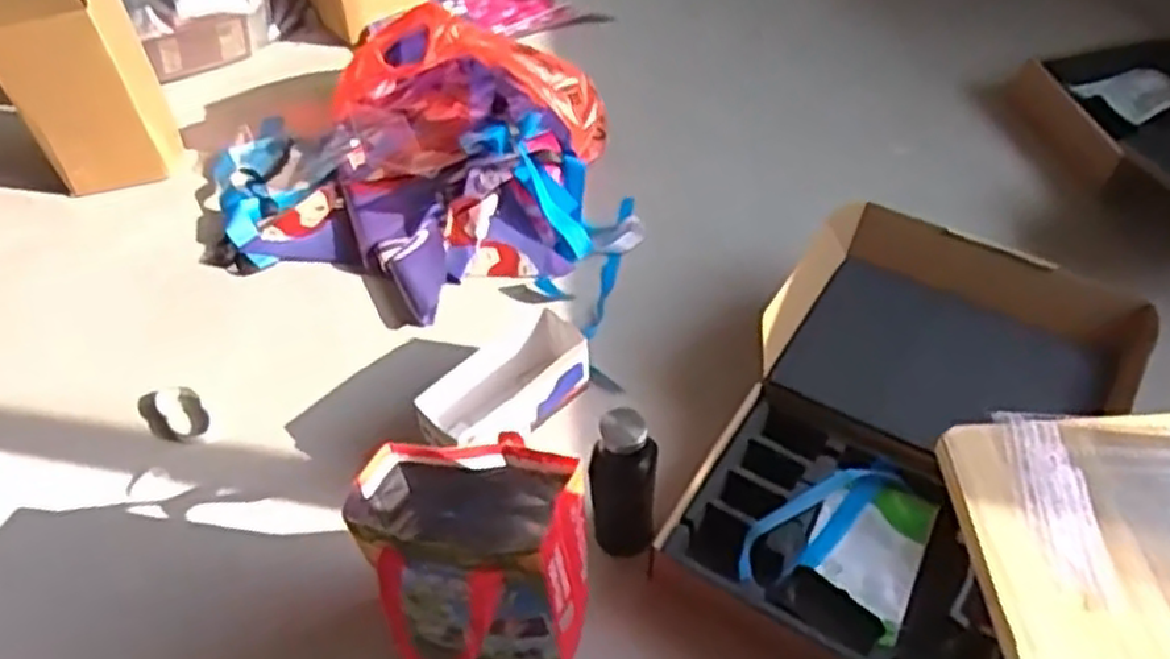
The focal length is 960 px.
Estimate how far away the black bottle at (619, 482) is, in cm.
104.0
